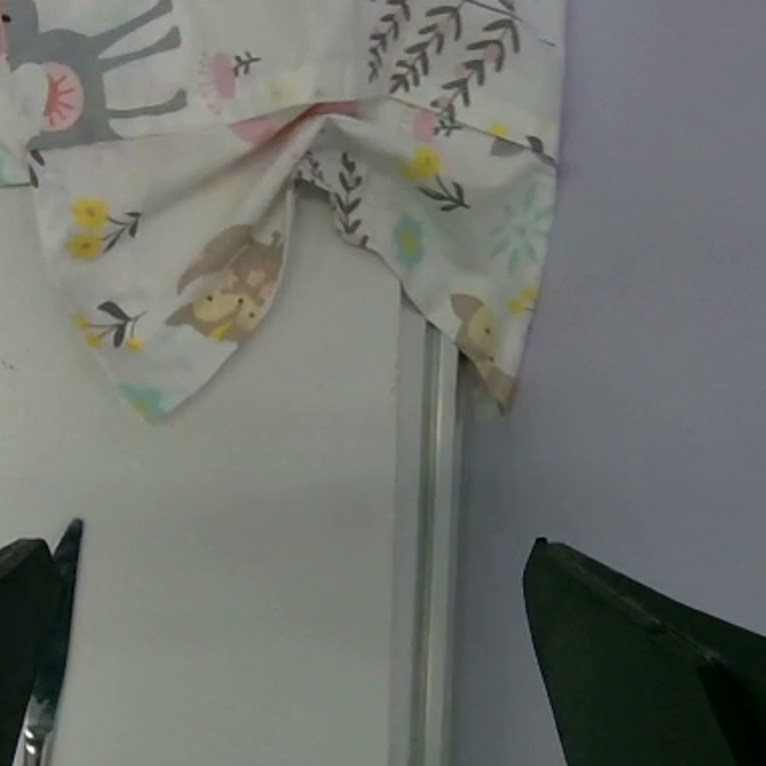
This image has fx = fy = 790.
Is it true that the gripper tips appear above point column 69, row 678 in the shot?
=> Yes.
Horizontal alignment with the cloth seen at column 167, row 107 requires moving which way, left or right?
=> Left, that's it.
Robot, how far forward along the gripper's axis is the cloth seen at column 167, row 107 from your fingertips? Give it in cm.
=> It's 25 centimeters.
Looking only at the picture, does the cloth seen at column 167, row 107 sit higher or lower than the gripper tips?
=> The cloth seen at column 167, row 107 is higher in the picture.
